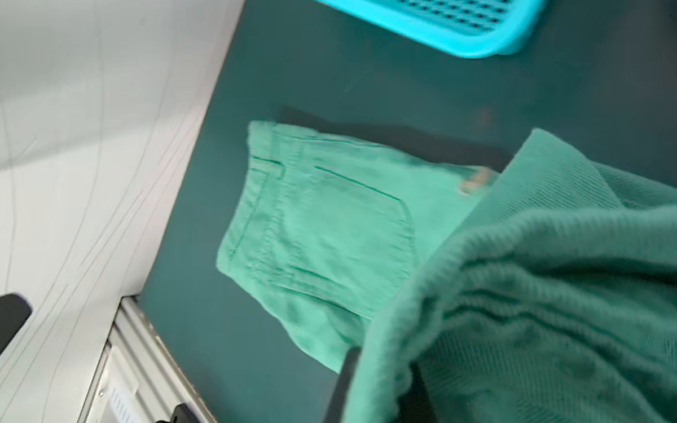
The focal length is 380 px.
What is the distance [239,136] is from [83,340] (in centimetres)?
40.6

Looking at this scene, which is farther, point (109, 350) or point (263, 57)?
point (109, 350)

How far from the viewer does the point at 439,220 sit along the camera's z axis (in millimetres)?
326

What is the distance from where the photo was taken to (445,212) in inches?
12.72

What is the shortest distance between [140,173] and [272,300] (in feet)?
1.011

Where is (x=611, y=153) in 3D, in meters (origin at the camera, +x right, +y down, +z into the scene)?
(0.202, -0.041, 0.266)

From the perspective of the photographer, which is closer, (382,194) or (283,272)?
(382,194)

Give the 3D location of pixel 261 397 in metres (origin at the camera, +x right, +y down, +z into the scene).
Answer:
(-0.082, 0.187, 0.450)

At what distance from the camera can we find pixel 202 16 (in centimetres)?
53.2

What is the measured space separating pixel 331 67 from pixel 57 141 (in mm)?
362

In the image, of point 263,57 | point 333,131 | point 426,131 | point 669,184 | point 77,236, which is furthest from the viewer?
point 77,236

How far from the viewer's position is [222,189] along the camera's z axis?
0.524m

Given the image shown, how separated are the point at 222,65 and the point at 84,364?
0.498 metres

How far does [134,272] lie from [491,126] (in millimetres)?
589

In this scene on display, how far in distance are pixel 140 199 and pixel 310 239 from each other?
1.100ft

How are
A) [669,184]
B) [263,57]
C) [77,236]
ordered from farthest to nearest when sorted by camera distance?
[77,236] → [263,57] → [669,184]

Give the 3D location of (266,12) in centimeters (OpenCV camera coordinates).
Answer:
(-9.9, -25.9, 50.7)

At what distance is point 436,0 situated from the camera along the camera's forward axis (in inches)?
13.87

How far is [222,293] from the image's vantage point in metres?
0.503

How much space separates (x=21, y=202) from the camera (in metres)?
0.504

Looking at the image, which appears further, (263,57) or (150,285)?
(150,285)

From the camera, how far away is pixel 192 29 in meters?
0.531

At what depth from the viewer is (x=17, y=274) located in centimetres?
54.7
